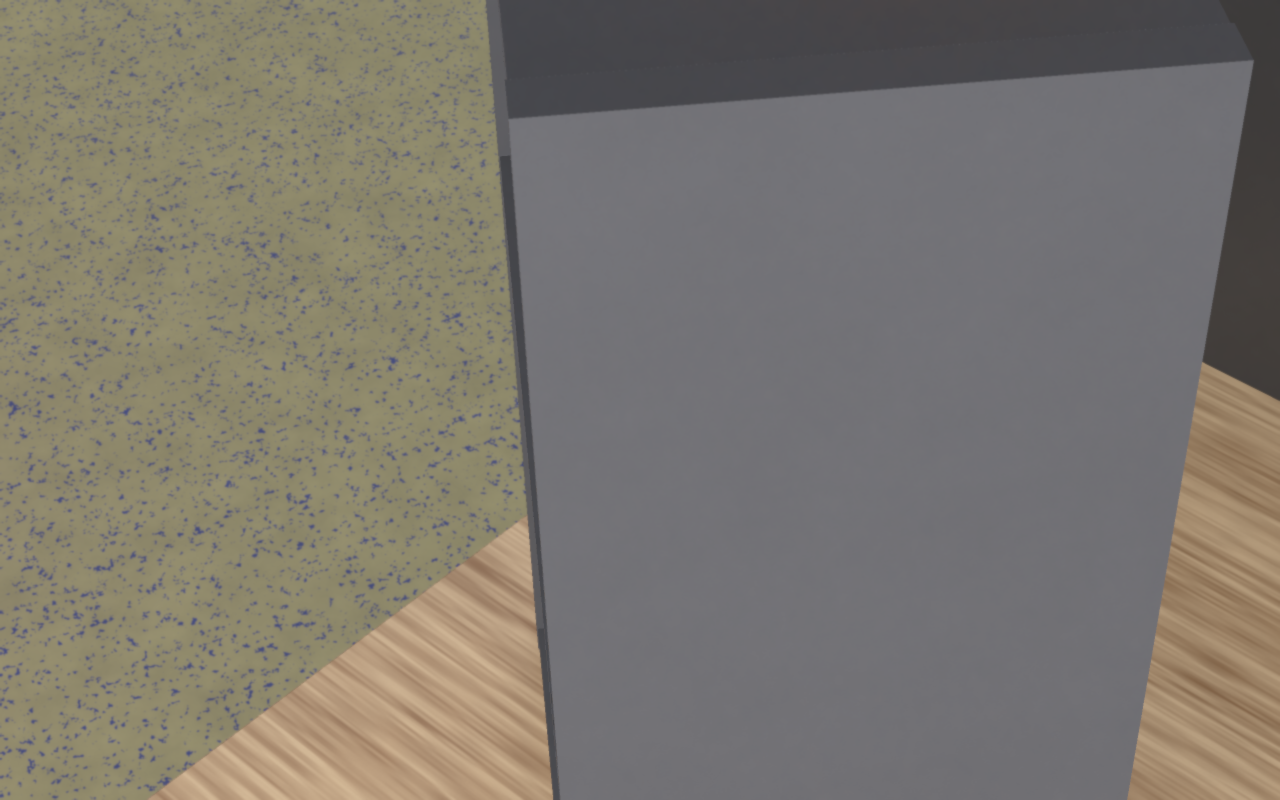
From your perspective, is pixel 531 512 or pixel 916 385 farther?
pixel 531 512

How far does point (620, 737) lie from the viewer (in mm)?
607

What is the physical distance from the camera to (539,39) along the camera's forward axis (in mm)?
501

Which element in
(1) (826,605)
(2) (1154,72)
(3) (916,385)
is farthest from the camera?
(1) (826,605)

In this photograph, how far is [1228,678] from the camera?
1083 mm

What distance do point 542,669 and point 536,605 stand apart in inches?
1.16

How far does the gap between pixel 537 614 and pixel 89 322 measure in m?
1.722

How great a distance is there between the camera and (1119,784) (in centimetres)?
64.0

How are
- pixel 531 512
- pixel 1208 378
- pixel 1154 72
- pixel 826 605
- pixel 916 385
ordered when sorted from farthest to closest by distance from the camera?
pixel 1208 378, pixel 531 512, pixel 826 605, pixel 916 385, pixel 1154 72

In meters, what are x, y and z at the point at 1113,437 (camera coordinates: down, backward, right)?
(0.009, -0.554, 0.109)

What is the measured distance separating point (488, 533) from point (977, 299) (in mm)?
1935

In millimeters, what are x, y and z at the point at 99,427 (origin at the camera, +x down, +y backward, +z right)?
(29, -2573, -579)

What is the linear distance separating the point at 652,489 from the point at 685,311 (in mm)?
53

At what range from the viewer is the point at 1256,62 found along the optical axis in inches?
44.08

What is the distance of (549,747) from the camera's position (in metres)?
1.045

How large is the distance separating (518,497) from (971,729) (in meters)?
1.869

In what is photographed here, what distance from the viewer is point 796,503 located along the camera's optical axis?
0.558 metres

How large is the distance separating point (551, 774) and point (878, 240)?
56.8 centimetres

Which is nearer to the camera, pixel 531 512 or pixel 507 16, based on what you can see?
pixel 507 16

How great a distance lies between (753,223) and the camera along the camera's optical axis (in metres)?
0.502

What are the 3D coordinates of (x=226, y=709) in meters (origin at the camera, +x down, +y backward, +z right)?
(0.292, -2.271, -0.391)

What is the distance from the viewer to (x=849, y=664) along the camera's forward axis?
59.7cm
